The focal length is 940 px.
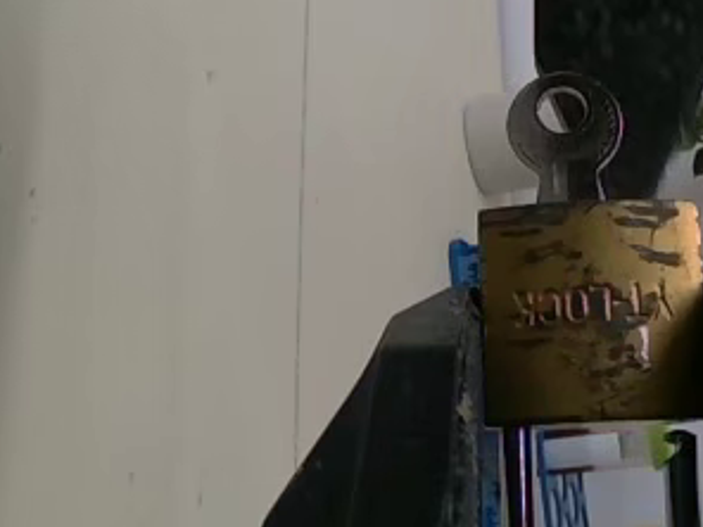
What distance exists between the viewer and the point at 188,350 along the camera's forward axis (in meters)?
0.266

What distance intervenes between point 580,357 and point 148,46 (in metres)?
0.206

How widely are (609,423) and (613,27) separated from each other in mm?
52

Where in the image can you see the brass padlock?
(590,312)

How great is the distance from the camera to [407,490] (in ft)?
0.224

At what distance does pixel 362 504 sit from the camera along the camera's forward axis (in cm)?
6.8

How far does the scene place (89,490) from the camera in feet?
0.723

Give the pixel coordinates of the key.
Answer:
(566, 143)

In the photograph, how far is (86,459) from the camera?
0.221 m

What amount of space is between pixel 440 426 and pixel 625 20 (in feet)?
0.211

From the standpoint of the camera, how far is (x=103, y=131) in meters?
0.242

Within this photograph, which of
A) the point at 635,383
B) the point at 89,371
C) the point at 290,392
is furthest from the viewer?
the point at 290,392

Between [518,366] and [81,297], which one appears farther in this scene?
[81,297]

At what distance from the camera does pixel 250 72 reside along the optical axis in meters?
0.331

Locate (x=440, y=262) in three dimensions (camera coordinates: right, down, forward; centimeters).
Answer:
(5.2, -0.1, 54.7)

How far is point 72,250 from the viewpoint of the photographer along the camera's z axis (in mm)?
225

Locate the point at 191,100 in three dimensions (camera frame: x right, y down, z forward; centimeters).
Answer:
(-4.7, -4.8, 28.6)

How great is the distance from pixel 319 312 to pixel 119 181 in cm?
13.5
